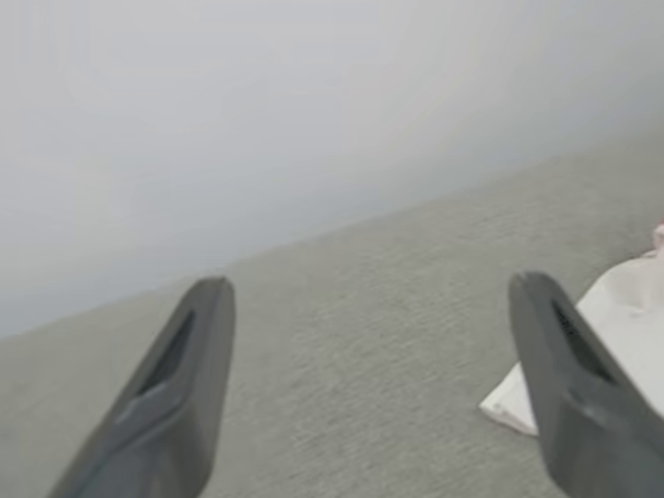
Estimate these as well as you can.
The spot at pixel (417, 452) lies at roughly 26.9 cm from the camera.
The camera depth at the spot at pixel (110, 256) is 51.8 cm.
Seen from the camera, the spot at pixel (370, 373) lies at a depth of 30.8 cm.
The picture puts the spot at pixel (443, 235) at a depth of 39.4 cm.
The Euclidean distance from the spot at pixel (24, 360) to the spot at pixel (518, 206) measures 28.1 cm.
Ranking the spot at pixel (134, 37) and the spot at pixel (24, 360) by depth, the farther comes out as the spot at pixel (134, 37).
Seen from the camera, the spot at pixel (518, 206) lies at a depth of 40.9 cm.
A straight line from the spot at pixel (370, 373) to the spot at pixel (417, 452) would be 4.8 cm long.
